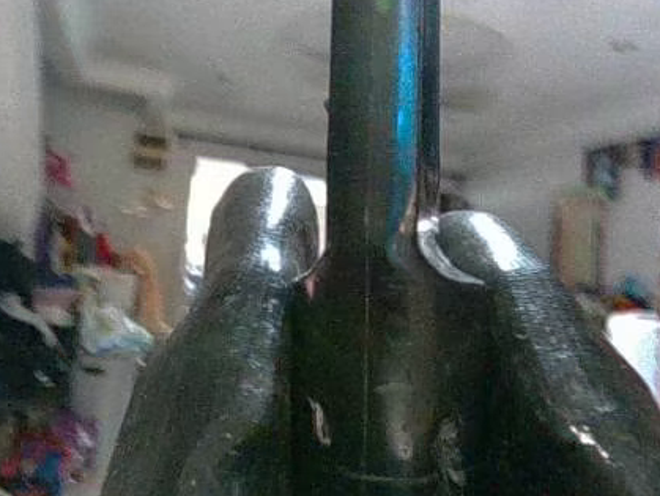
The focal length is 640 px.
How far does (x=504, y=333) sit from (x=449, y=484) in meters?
0.02

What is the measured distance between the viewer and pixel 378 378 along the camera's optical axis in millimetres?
67

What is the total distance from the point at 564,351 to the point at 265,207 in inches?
1.69

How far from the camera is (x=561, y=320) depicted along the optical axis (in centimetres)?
6.6

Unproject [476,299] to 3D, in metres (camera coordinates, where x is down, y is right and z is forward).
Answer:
(0.005, 0.015, 0.069)

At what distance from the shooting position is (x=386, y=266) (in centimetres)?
6.7

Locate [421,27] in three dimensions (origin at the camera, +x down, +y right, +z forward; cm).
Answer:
(-2.5, 1.0, 7.2)

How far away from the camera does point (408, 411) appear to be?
2.62 inches

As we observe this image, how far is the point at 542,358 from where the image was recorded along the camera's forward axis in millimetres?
62

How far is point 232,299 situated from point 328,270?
0.036ft

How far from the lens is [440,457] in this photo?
6.7 cm

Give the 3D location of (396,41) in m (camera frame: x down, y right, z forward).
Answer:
(-0.023, 0.007, 0.070)

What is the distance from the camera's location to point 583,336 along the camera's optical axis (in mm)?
65

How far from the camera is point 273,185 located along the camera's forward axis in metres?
0.10

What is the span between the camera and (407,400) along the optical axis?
0.07m
